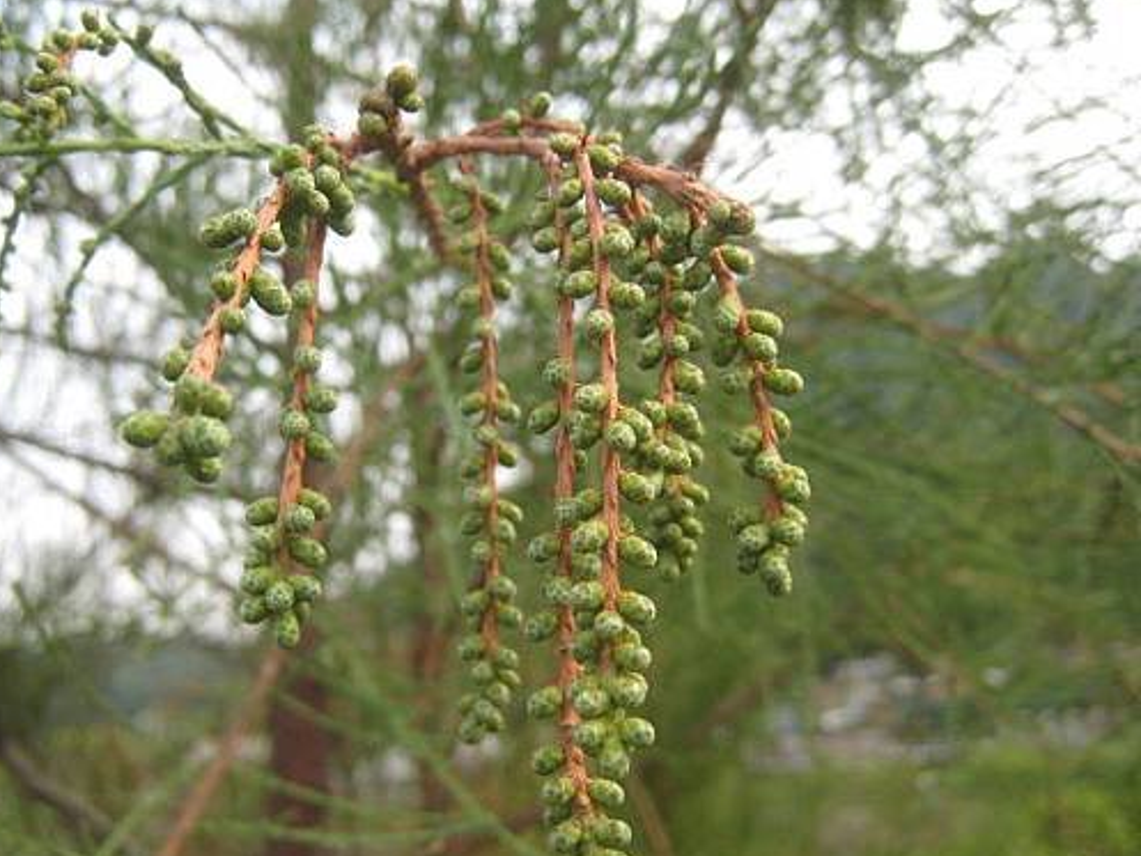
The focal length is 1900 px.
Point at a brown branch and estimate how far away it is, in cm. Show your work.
Pixel: (565, 492)
Edges: (556, 166), (584, 813)
Size in the image = √((584 − 556)² + (813 − 166)²) = 648 px
Actual size ≈ 6.7 cm
Distance from the camera = focal length × actual size / size in the image = 1900 × 6.7 / 648 = 19.6 cm
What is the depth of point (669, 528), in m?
0.21
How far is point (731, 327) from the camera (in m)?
0.20
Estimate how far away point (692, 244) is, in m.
0.20
